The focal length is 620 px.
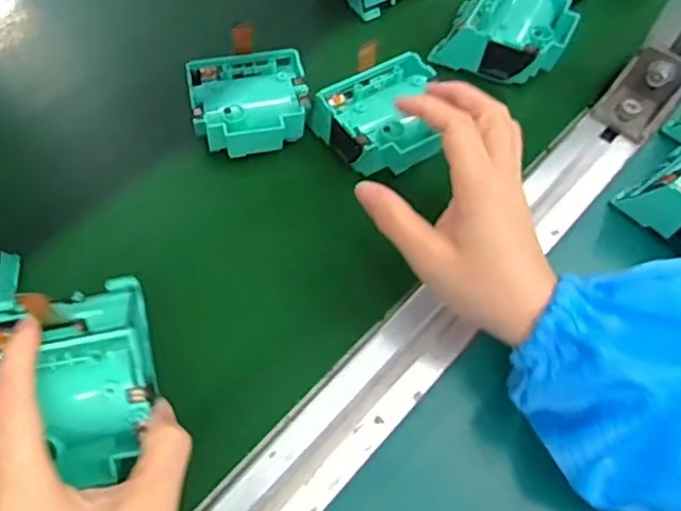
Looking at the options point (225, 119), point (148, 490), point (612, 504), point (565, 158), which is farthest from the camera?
point (565, 158)

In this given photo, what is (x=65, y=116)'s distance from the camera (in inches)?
30.54

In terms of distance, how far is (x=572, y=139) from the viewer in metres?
0.434

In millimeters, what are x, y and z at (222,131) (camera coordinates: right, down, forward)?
(-73, -76, 367)

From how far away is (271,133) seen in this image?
376 mm

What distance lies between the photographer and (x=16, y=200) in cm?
76.7

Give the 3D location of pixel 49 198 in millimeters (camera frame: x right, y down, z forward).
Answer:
(-400, -78, 797)

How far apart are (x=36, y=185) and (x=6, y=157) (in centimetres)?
5.6

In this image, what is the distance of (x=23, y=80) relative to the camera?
0.726 m

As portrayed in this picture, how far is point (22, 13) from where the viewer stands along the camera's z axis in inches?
27.24

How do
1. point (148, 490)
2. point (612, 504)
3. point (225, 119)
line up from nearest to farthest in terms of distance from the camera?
point (148, 490), point (612, 504), point (225, 119)

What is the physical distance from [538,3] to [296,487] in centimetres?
35.4

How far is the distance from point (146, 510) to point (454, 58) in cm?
35.2

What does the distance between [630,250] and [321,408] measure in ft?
0.663

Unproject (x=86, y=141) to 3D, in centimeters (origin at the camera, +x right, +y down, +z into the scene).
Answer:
(-35.2, -15.8, 80.5)

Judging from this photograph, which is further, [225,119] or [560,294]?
[225,119]

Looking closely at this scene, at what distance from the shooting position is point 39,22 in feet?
2.323

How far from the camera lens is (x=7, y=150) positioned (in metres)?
0.742

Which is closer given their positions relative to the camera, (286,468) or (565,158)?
(286,468)

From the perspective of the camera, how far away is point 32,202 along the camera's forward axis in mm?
782

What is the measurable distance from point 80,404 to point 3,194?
614 mm

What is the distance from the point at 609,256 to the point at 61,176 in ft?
2.226

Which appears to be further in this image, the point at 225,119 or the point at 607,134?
the point at 607,134
